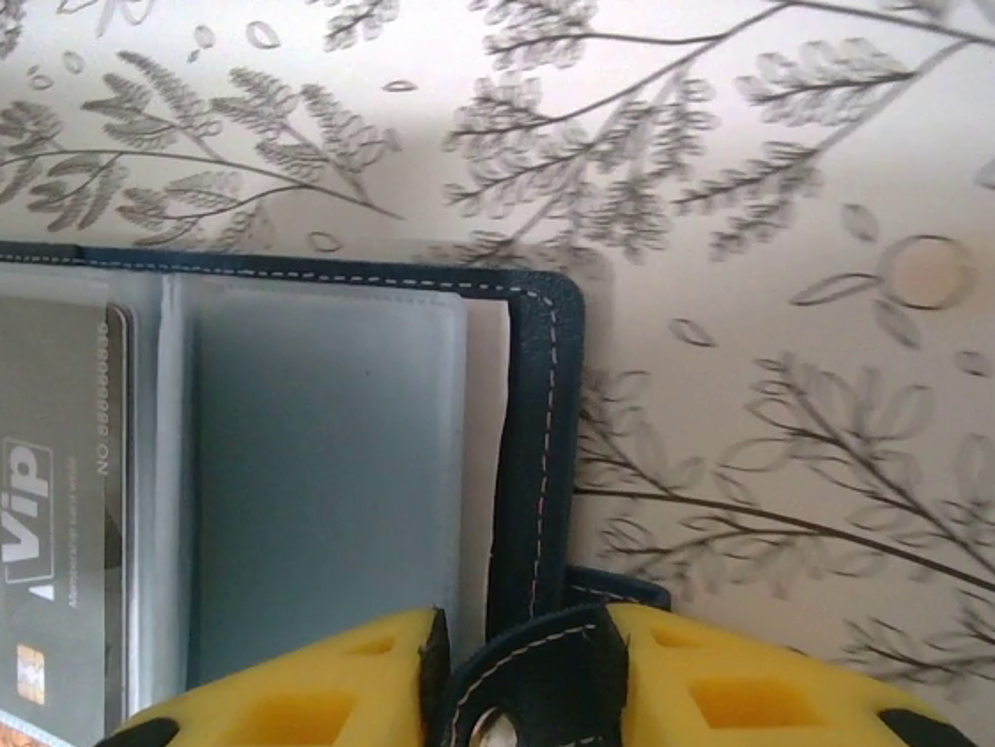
Measured left/right from the fingertips, the black VIP card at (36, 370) sits 8.6 centimetres left.
In the gripper's forward direction, the gap from the tips to the black VIP card measures 4.1 centimetres.
In the gripper's frame, the black VIP card's up/down displacement from the approach line is 2.1 centimetres up.
